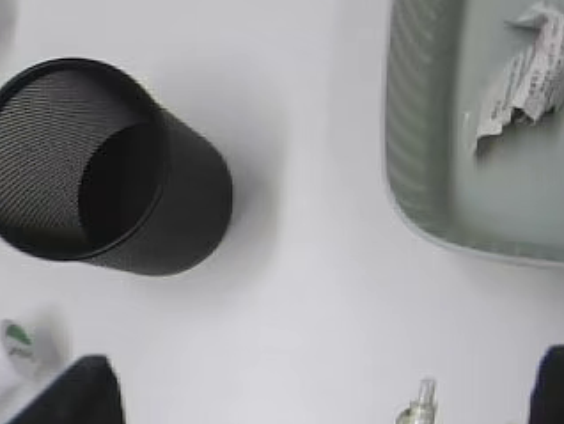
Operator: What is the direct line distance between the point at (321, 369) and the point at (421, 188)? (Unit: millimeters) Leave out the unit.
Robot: 102
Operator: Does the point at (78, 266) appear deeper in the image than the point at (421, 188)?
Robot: Yes.
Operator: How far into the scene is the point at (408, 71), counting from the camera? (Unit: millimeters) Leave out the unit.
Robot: 365
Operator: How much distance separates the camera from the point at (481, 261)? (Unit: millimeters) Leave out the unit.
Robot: 402
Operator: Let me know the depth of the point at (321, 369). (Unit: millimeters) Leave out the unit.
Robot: 411
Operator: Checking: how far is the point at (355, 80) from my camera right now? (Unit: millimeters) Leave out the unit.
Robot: 425
